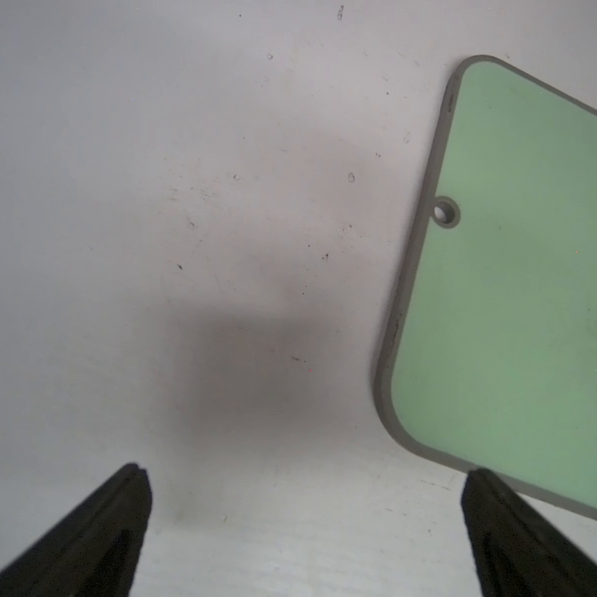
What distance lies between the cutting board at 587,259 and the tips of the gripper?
0.210 metres
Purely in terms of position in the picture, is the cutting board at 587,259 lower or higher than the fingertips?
higher
